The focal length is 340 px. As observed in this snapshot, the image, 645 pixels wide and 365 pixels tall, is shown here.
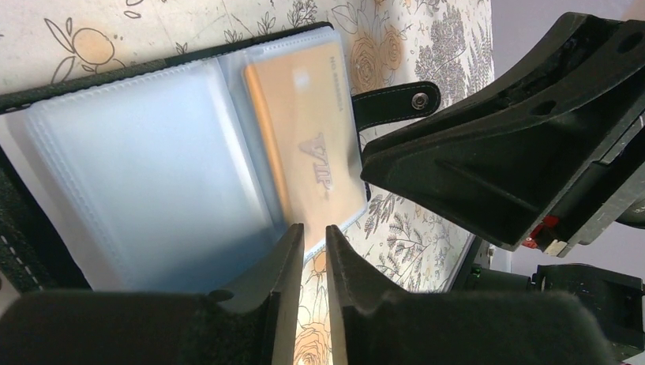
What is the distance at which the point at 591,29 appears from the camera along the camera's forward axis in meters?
0.149

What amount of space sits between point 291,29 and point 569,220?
0.154 metres

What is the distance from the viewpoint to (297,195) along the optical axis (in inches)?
5.72

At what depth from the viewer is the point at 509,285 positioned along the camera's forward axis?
1.211 feet

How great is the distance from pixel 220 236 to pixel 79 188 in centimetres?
4.5

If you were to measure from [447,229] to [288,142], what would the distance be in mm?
267

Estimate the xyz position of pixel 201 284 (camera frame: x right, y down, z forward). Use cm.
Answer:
(-4.0, 3.3, 11.0)

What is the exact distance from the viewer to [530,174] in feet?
0.499

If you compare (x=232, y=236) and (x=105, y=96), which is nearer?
(x=105, y=96)

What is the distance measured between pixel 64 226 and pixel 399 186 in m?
0.131

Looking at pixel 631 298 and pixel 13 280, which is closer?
pixel 13 280

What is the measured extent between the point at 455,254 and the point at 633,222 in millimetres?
229

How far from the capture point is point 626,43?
125mm

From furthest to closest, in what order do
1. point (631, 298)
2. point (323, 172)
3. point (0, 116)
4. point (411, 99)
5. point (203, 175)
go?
point (631, 298), point (411, 99), point (323, 172), point (203, 175), point (0, 116)

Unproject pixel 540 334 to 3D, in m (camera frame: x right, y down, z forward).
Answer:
(0.020, 0.014, 0.031)

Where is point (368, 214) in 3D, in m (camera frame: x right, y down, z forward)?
(0.029, 0.021, 0.220)

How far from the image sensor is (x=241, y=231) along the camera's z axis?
123 millimetres

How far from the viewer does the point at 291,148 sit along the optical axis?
0.456 ft

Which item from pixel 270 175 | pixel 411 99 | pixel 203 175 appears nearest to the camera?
pixel 203 175

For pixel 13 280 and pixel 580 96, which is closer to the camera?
pixel 13 280

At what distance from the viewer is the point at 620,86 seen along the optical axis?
0.414 ft

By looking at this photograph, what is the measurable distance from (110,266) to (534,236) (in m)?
0.174

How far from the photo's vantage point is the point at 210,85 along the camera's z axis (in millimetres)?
111
